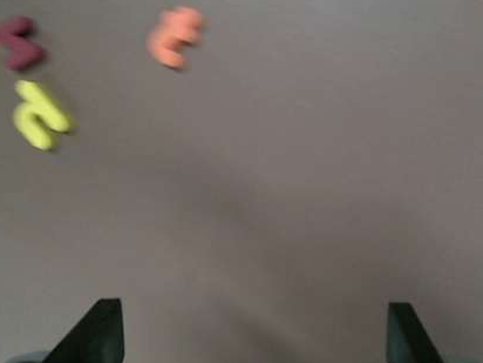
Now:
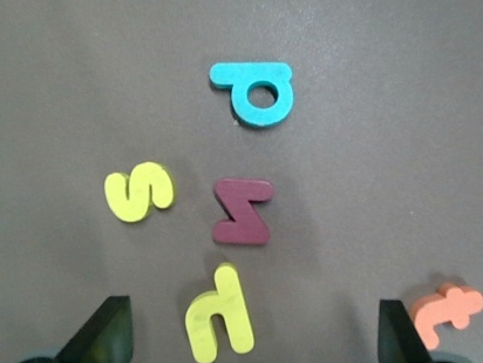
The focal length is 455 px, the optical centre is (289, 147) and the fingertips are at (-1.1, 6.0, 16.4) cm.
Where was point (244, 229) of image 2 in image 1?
[22, 53]
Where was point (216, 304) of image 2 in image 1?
[31, 109]
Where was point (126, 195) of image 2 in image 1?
out of view
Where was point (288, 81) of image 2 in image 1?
out of view
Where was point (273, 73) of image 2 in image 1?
out of view
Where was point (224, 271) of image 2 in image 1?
[23, 85]
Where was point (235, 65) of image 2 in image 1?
out of view
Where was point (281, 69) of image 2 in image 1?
out of view
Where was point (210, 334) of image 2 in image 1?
[37, 128]
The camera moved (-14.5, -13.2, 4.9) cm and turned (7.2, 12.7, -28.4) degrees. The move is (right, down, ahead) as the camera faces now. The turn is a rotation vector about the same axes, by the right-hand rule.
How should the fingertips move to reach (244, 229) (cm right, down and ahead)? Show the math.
In image 1: (22, 53)
Lens distortion: small
With the camera's turn undone = (22, 53) rotated by (-7.2, -12.7, 28.4) degrees = (-40, -55)
Disparity in x = -40 − 244 = -284 px
Pixels from centre = -40 − 289 = -329 px
Depth = (focal length × move right − pixels from centre × move ahead) / disparity = (455 × (-14.5) − (-329) × 4.9) / (-284) = (-6597.5 − (-1612.1)) / (-284) = -4985.4 / (-284) = 17.6 cm
Right of the camera = (x − centre x) × depth / focal length = (244 − 289) × 17.6 / 455 = -1.7 cm
Down from the camera = (y − centre y) × depth / focal length = (229 − 147) × 17.6 / 455 = 3.2 cm
From the fingertips = (right, down, depth) − fingertips = (-1.7, 3.2, 17.6) − (-1.1, 6.0, 16.4) = (-0.6, -2.8, 1.2) cm
Is that point where the fingertips would close? no
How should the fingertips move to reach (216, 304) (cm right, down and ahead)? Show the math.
In image 1: (31, 109)
Lens distortion: small
With the camera's turn undone = (31, 109) rotated by (-7.2, -12.7, 28.4) degrees = (-67, 2)
Disparity in y = 2 − 304 = -302 px
Pixels from centre = 2 − 147 = -145 px
Depth = (focal length × move down − pixels from centre × move ahead) / disparity = (455 × (-13.2) − (-145) × 4.9) / (-302) = (-6006 − (-710.5)) / (-302) = -5295.5 / (-302) = 17.5 cm
Right of the camera = (x − centre x) × depth / focal length = (216 − 289) × 17.5 / 455 = -2.8 cm
Down from the camera = (y − centre y) × depth / focal length = (304 − 147) × 17.5 / 455 = 6.0 cm
From the fingertips = (right, down, depth) − fingertips = (-2.8, 6.0, 17.5) − (-1.1, 6.0, 16.4) = (-1.7, 0.0, 1.1) cm
Is that point where the fingertips would close? maybe
